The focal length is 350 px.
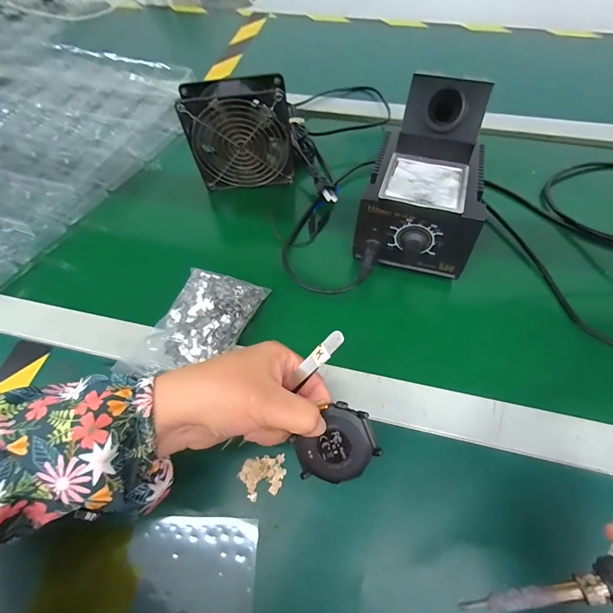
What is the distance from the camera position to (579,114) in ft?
2.343

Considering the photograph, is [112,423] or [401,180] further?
[401,180]

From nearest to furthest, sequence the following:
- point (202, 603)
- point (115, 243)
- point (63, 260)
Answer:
point (202, 603) → point (63, 260) → point (115, 243)

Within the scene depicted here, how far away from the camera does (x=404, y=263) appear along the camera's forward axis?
379mm

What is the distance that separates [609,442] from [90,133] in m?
0.734

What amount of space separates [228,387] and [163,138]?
0.483m

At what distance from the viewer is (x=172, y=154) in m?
0.545

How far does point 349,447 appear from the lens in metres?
0.223

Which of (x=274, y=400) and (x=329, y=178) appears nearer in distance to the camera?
(x=274, y=400)

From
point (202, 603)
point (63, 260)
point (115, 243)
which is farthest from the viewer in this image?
point (115, 243)

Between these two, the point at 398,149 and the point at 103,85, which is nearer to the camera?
the point at 398,149

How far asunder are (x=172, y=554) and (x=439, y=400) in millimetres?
244

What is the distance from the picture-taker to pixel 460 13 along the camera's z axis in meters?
1.482

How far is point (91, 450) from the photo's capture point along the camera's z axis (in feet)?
0.603

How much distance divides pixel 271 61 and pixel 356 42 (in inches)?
7.40

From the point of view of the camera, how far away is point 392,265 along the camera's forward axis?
1.261 feet

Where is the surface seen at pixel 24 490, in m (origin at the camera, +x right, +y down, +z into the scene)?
(-0.148, 0.097, 0.184)

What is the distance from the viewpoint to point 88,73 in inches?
24.60

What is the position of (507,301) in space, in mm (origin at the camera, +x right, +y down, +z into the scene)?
(256, -7, 448)

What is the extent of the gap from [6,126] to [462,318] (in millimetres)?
770

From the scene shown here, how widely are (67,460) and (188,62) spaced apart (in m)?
1.104

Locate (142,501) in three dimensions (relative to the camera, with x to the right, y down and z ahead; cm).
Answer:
(-9.5, 11.2, 20.3)

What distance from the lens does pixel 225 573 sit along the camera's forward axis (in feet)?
0.841
